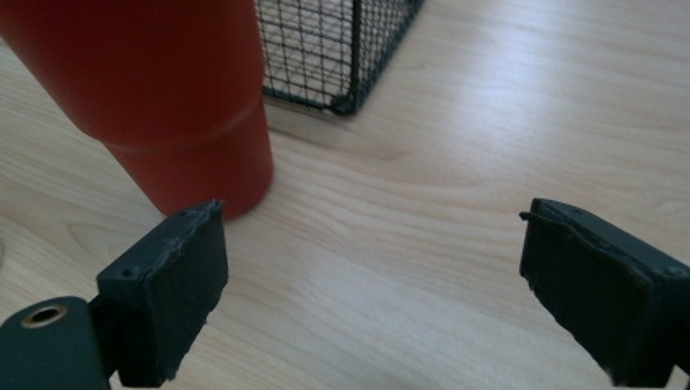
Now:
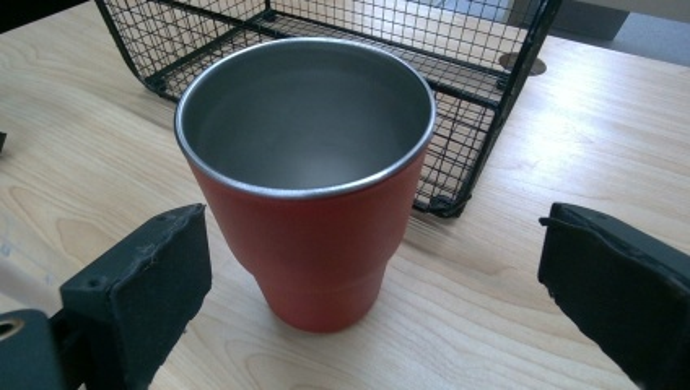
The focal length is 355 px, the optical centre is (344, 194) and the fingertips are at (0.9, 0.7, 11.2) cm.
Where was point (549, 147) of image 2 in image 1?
[451, 47]
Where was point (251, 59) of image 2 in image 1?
out of view
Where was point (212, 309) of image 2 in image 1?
[95, 218]
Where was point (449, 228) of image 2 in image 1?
[348, 124]
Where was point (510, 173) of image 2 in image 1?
[412, 72]
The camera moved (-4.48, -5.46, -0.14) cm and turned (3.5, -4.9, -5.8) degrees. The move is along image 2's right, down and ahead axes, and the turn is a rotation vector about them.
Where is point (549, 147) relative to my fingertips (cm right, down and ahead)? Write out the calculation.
In image 1: (451, 47)
Lens distortion: small
With the camera's turn undone = (451, 47) rotated by (-3.5, 4.9, 5.8) degrees = (496, 81)
Disparity in y = 81 - 147 = -66 px
Pixels from centre = 81 - 194 = -113 px
Depth = (focal length * move down - pixels from centre * move ahead) / disparity = (355 * (-5.46) - (-113) * (-0.14)) / (-66) = (-1938.3 - 15.82) / (-66) = -1954.12 / (-66) = 29.6 cm
Right of the camera ≈ 17.2 cm
Down from the camera ≈ -4.0 cm
From the fingertips = (right, down, depth) - fingertips = (17.2, -4.0, 29.6) - (0.9, 0.7, 11.2) = (16.3, -4.7, 18.4) cm
Between the fingers? no
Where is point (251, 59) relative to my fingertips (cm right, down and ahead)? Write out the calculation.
In image 1: out of view, so can't triangulate
Depth ≈ 14.1 cm
Right of the camera = (x - centre x) * depth / focal length = (251 - 344) * 14.1 / 355 = -3.7 cm
Down from the camera = (y - centre y) * depth / focal length = (59 - 194) * 14.1 / 355 = -5.4 cm
From the fingertips = (right, down, depth) - fingertips = (-3.7, -5.4, 14.1) - (0.9, 0.7, 11.2) = (-4.6, -6.1, 2.9) cm
Between the fingers? no
